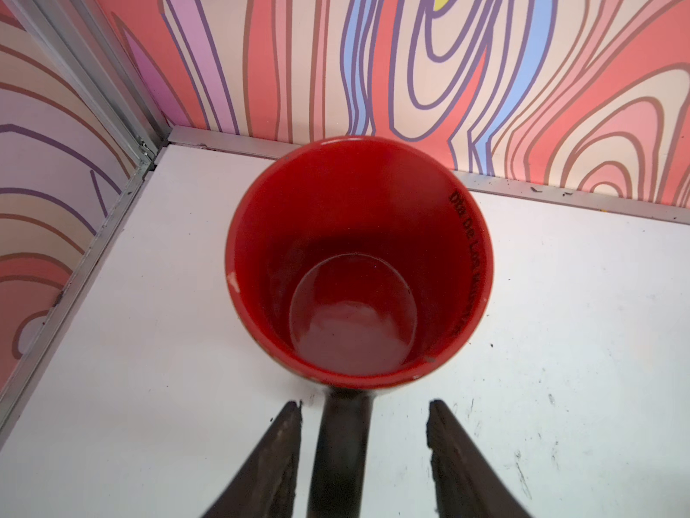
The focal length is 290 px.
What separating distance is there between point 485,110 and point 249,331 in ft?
0.842

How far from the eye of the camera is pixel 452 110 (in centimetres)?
24.9

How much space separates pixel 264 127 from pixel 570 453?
35.4cm

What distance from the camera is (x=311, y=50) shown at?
231mm

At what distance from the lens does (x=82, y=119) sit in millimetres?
266

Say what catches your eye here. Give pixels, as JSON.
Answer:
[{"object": "mug", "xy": [358, 259]}]

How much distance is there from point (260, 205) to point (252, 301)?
41mm

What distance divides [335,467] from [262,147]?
0.936 feet

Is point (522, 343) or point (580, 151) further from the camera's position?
point (580, 151)

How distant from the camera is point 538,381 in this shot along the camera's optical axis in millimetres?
197

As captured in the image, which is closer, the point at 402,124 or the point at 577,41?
the point at 577,41

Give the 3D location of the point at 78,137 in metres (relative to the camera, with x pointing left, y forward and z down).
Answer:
(0.228, 0.264, -0.098)

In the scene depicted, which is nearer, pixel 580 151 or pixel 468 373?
pixel 468 373

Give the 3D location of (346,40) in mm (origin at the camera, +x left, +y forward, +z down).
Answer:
(-2, 221, -157)

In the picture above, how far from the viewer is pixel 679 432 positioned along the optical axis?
0.184 metres

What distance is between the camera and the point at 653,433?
183mm

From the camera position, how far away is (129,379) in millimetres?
197

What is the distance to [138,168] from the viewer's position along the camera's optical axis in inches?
12.83
